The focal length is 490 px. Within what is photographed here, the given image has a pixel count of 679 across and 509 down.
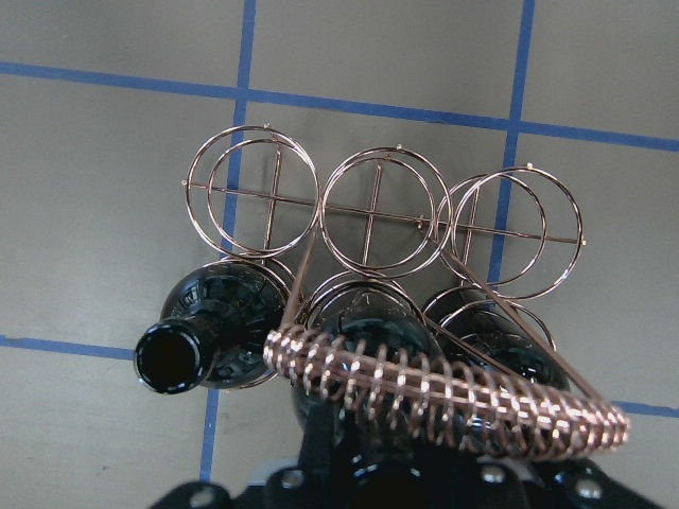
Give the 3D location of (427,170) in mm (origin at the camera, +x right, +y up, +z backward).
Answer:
(70, 70, -424)

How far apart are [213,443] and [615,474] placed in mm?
373

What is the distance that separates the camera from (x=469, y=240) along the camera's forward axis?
42.9cm

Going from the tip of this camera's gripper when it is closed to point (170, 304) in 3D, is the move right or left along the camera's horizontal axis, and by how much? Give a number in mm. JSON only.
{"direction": "left", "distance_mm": 110}

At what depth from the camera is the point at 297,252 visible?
1.407 feet

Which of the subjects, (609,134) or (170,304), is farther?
(609,134)

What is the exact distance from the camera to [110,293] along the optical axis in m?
0.433

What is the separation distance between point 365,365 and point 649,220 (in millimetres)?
415

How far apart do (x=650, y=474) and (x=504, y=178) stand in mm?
309

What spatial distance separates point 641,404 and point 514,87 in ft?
1.015

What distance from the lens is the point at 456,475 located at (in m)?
0.111

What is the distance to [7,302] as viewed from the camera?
0.433 meters

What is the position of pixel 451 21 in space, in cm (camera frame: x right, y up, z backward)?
(8.9, 19.5, -41.5)

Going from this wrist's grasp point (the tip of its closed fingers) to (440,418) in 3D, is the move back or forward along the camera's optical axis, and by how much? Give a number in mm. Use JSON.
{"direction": "back", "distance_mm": 43}

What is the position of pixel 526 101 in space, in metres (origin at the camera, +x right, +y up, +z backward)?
(0.155, 0.129, -0.421)

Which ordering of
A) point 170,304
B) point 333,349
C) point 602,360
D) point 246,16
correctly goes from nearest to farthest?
point 333,349
point 170,304
point 246,16
point 602,360

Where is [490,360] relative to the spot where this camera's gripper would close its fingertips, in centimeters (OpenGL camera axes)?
(6.9, 0.0, -11.2)

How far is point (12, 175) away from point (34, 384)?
0.614 ft

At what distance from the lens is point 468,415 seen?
11.4cm

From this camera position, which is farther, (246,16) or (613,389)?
(613,389)

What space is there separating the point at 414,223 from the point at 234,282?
200mm

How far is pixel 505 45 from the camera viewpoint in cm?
41.7

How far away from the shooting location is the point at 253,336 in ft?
0.845

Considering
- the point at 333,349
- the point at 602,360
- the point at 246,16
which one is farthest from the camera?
the point at 602,360

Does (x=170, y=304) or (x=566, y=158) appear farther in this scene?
(x=566, y=158)

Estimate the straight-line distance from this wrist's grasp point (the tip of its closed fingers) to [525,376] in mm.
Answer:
138

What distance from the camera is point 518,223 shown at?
16.93 inches
